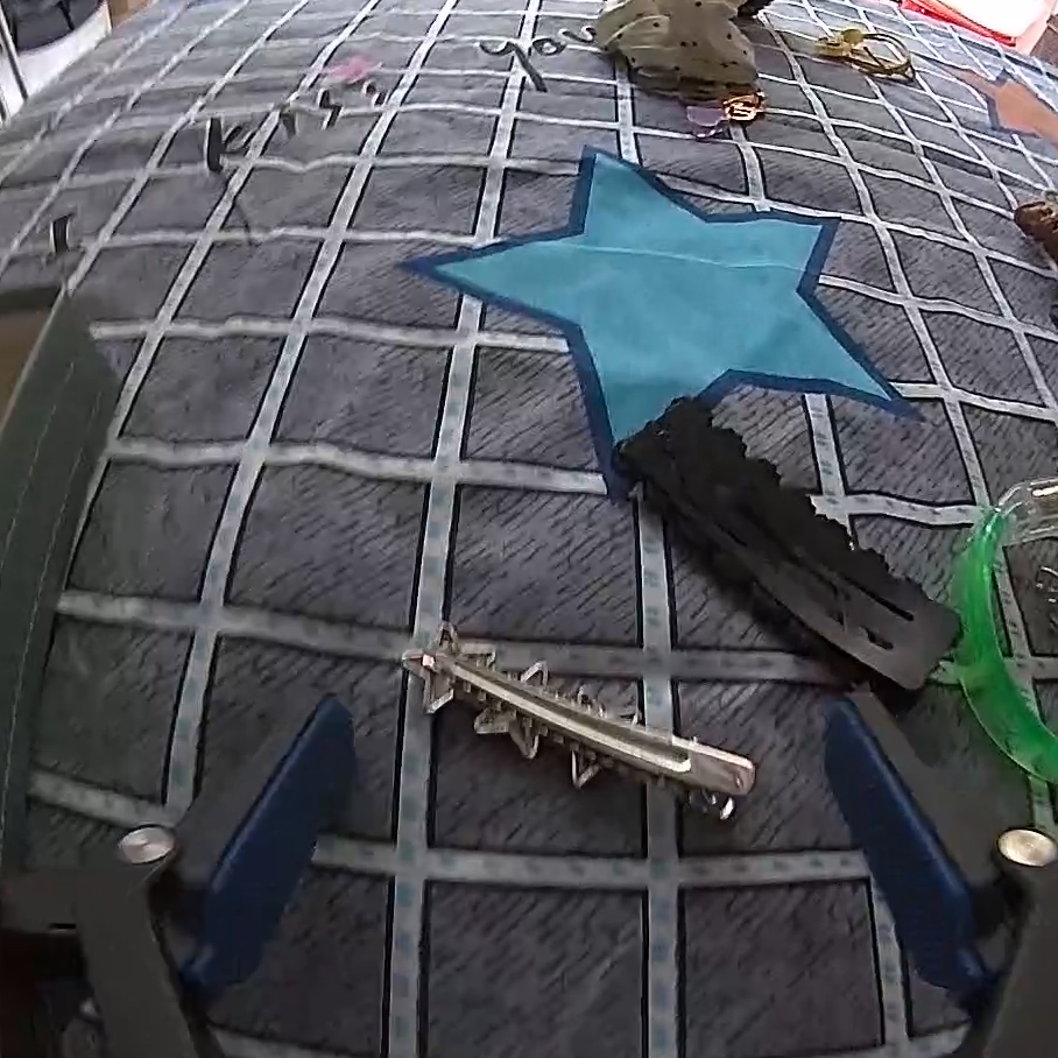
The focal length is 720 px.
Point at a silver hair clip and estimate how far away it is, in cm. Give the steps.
Pixel: (510, 707)
Edge pixels: (403, 654), (735, 806)
Apparent size = sqrt((735 - 403)^2 + (806 - 654)^2) = 365 px
Actual size: about 6.5 cm
Distance from the camera = focal length * actual size / apparent size = 720 * 6.5 / 365 = 12.8 cm
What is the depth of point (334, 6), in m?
0.290
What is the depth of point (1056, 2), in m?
1.290
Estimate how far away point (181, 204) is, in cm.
18.9
